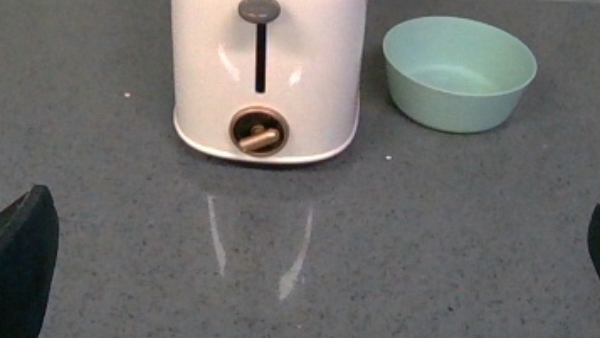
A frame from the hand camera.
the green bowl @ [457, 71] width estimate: 4.5 in
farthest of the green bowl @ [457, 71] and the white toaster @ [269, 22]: the green bowl
